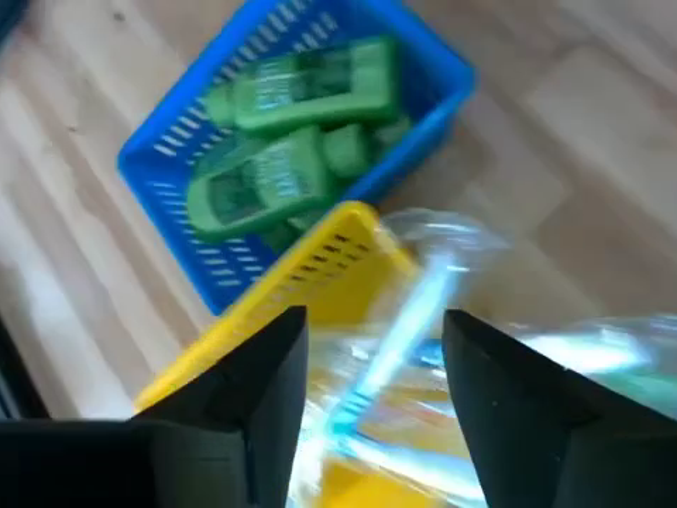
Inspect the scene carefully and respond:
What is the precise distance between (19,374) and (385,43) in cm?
33.7

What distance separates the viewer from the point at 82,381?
313 millimetres

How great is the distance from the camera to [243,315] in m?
0.199

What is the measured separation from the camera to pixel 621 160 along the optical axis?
0.199 m

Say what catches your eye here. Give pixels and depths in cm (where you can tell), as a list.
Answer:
- yellow basket (306, 275): 20.6 cm
- clear wrapped toothbrush (408, 328)

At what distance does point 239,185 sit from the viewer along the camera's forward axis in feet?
0.697

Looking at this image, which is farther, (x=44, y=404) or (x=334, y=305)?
(x=44, y=404)

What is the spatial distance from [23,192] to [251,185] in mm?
250

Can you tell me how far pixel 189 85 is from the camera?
22.0 centimetres

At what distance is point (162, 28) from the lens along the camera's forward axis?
0.308m

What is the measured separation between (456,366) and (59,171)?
34.5cm

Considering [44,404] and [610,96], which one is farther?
[44,404]

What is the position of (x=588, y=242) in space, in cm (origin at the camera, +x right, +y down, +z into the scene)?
(11.1, -0.5, 20.2)

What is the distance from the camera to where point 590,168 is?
203mm

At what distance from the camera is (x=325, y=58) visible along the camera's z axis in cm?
20.0

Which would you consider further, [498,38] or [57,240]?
[57,240]

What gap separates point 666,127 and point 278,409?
20.8cm

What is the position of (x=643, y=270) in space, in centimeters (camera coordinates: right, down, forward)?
(13.0, 0.7, 19.3)
